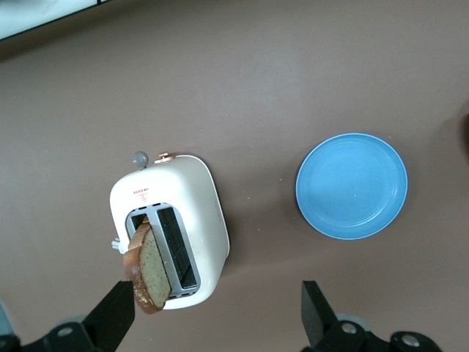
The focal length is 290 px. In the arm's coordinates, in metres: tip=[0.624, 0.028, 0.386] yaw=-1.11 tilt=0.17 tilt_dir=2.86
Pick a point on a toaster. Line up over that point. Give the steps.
Toaster: at (173, 192)
Going straight down, the gripper lands at: (254, 168)
Offset right in the image: about -0.107 m
Offset up in the image: about -0.006 m
Image right, in the arm's axes = (cos(yaw), sin(yaw)) = (cos(-1.11), sin(-1.11)) = (0.445, -0.896)
Image up, in the arm's axes = (-sin(yaw), cos(yaw)) = (0.896, 0.445)
Move = offset right * image right + offset up * image up = -0.107 * (0.445, -0.896) + (-0.006) * (0.896, 0.445) = (-0.053, 0.093) m
New position = tip + move = (0.624, 0.028) + (-0.053, 0.093) = (0.571, 0.121) m
Distance to move = sqrt((-0.053)^2 + 0.093^2) = 0.107 m
Already lined up (within 0.02 m)? 0.107 >= 0.02, so no
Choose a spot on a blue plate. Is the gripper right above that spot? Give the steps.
Blue plate: at (352, 177)
Going straight down, the gripper lands at: (254, 168)
Offset right in the image: about 0.184 m
Offset up in the image: about -0.018 m
Image right, in the arm's axes = (cos(yaw), sin(yaw)) = (cos(-1.11), sin(-1.11)) = (0.445, -0.896)
Image up, in the arm's axes = (-sin(yaw), cos(yaw)) = (0.896, 0.445)
Move = offset right * image right + offset up * image up = 0.184 * (0.445, -0.896) + (-0.018) * (0.896, 0.445) = (0.066, -0.173) m
New position = tip + move = (0.624, 0.028) + (0.066, -0.173) = (0.690, -0.145) m
Distance to move = sqrt(0.066^2 + (-0.173)^2) = 0.185 m
Lined up (within 0.02 m)? 0.185 >= 0.02, so no
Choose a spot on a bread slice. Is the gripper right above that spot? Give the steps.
Bread slice: at (143, 265)
Going straight down, the gripper lands at: (254, 168)
Offset right in the image: about -0.132 m
Offset up in the image: about -0.088 m
Image right, in the arm's axes = (cos(yaw), sin(yaw)) = (cos(-1.11), sin(-1.11)) = (0.445, -0.896)
Image up, in the arm's axes = (-sin(yaw), cos(yaw)) = (0.896, 0.445)
Move = offset right * image right + offset up * image up = -0.132 * (0.445, -0.896) + (-0.088) * (0.896, 0.445) = (-0.138, 0.079) m
New position = tip + move = (0.624, 0.028) + (-0.138, 0.079) = (0.486, 0.107) m
Distance to move = sqrt((-0.138)^2 + 0.079^2) = 0.159 m
Lined up (within 0.02 m)? 0.159 >= 0.02, so no
